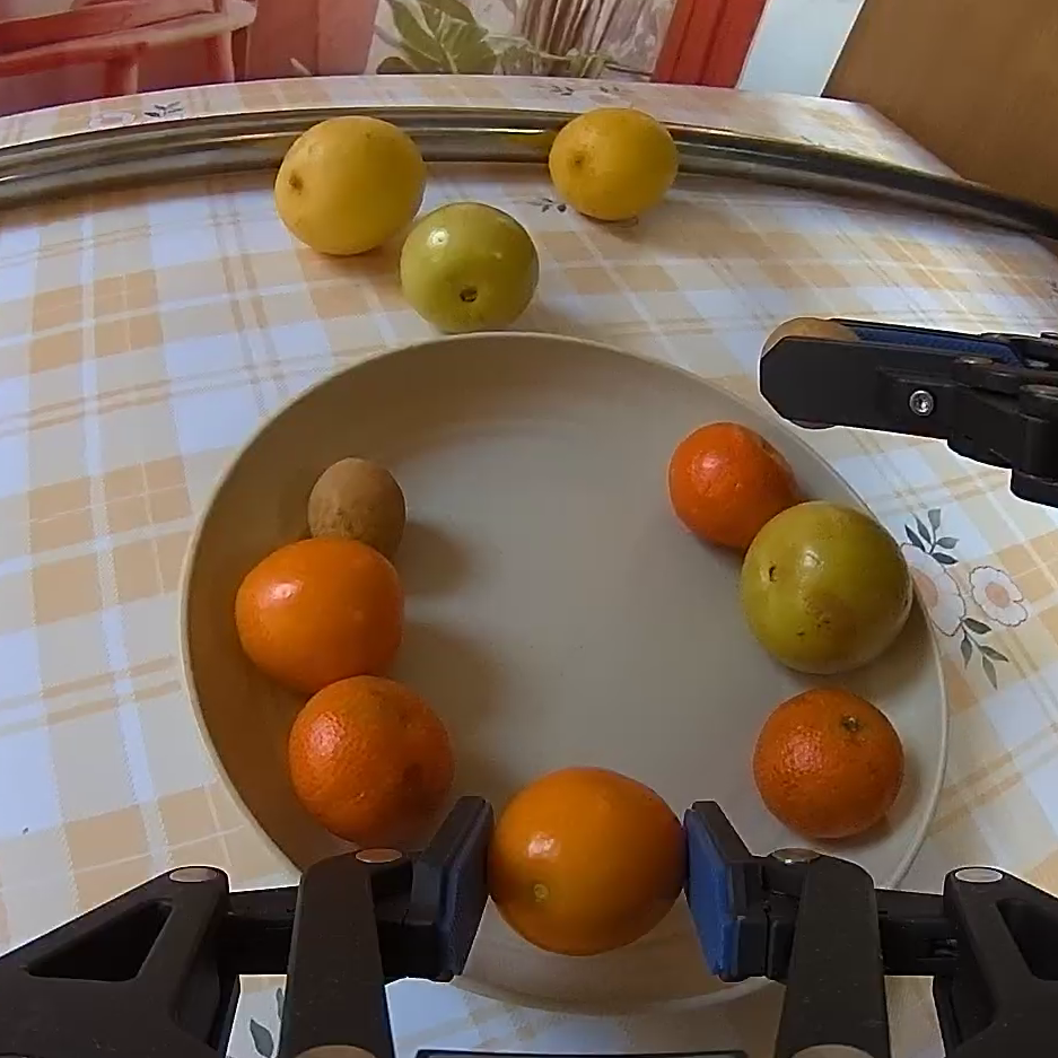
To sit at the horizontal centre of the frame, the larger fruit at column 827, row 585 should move left.
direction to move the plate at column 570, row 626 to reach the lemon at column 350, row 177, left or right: left
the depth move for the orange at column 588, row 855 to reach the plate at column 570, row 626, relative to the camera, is farther
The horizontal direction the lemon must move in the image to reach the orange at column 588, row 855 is right.
